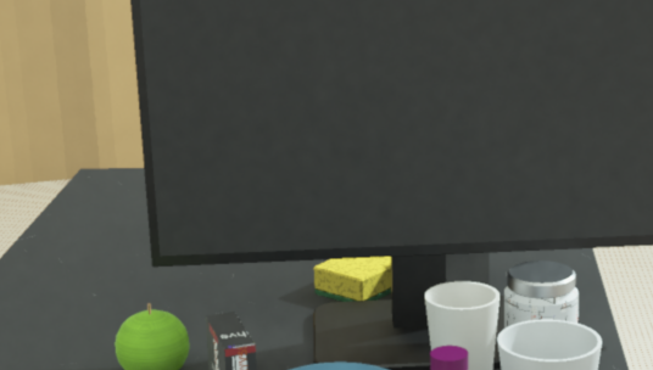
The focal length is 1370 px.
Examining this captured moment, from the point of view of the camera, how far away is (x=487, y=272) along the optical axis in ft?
5.008

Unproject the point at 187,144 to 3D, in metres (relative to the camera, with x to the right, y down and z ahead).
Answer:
(-0.136, -0.040, 1.333)

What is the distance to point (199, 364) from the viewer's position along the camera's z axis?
136.2cm

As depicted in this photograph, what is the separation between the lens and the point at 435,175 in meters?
1.346

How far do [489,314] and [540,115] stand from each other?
235 mm

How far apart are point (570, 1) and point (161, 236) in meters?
0.461

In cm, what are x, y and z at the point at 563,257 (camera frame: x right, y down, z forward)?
(28.0, 8.6, 160.9)

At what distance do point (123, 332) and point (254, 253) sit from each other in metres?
0.153

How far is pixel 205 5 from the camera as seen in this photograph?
4.242 ft

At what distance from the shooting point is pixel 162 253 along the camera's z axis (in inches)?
53.77

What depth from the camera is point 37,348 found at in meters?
1.416

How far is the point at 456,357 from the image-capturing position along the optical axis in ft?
3.494

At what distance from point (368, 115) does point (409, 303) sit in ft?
0.679

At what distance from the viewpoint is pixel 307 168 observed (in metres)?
1.342

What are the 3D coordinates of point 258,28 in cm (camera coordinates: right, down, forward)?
(-6.4, -14.9, 130.0)

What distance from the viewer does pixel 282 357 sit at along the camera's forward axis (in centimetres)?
137.0
